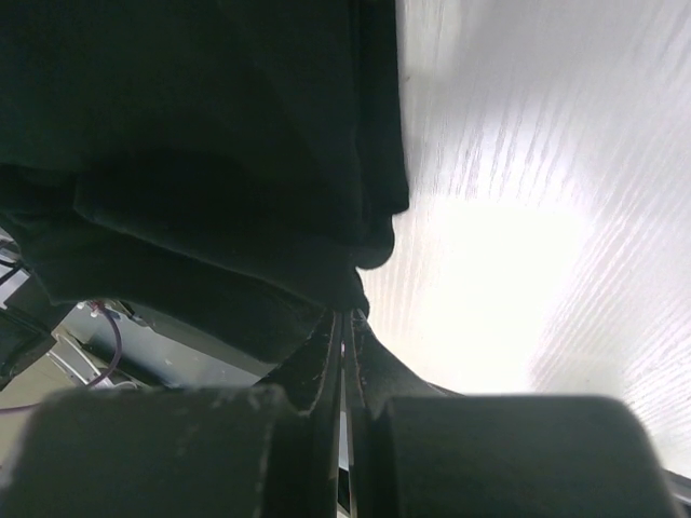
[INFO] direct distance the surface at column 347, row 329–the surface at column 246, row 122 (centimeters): 10.6
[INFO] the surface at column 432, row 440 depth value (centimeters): 3.1
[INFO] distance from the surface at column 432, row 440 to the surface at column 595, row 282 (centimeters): 18.9
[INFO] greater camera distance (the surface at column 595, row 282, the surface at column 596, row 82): surface at column 595, row 282
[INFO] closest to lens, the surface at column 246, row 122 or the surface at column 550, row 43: surface at column 550, row 43
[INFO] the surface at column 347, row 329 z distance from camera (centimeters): 11.8
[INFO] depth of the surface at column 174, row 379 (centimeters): 78.9
